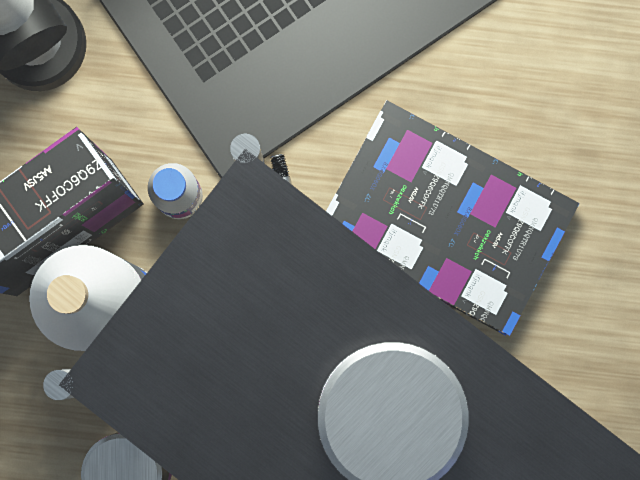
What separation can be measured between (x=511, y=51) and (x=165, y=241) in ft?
1.300

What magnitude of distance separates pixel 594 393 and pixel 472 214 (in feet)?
0.708

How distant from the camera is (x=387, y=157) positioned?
4.698ft

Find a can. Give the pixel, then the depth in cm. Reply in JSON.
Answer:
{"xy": [393, 415], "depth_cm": 82.0}

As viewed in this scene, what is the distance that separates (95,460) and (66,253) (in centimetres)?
22.4

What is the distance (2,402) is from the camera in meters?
1.445

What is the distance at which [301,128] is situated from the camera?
4.772ft

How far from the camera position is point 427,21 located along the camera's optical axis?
146.3cm

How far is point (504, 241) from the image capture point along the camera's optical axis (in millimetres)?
1426

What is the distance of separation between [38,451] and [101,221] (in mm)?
242

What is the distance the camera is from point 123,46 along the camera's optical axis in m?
1.473

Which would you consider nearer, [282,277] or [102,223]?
[282,277]

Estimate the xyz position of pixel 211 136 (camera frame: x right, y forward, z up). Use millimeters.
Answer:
(-108, 1454, 103)

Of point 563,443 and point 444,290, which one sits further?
point 444,290

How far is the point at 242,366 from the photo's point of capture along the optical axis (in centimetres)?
85.7

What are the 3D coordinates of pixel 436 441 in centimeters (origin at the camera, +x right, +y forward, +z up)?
(6.5, 81.9, -11.3)

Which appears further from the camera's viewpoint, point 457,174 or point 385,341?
point 457,174

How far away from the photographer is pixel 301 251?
862 mm
